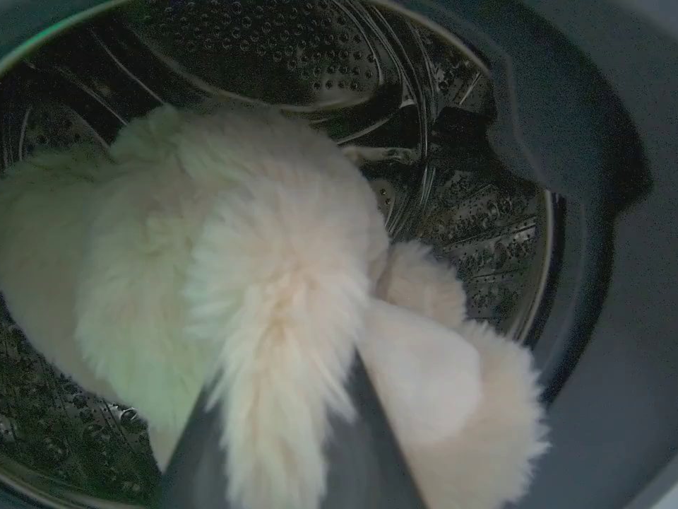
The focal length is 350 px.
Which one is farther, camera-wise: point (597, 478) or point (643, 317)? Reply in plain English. That would be point (597, 478).
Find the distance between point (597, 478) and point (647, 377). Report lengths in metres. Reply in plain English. Somewhere around 0.059 meters.
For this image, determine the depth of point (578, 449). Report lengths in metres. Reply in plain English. About 0.184 meters.
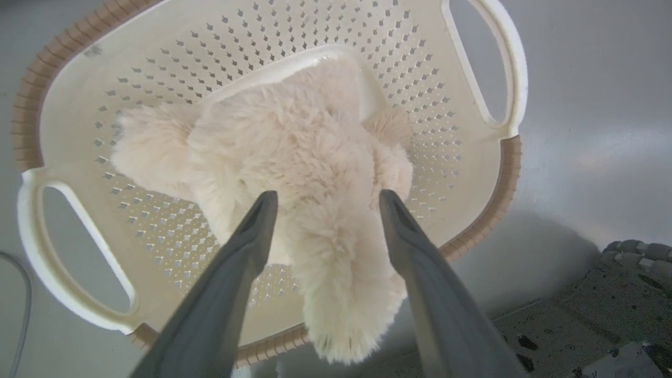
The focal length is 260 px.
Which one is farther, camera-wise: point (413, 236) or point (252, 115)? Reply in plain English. That would be point (252, 115).
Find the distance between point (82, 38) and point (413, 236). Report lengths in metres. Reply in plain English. Somewhere around 0.211 meters.
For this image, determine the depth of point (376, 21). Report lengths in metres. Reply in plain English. About 0.236 meters.
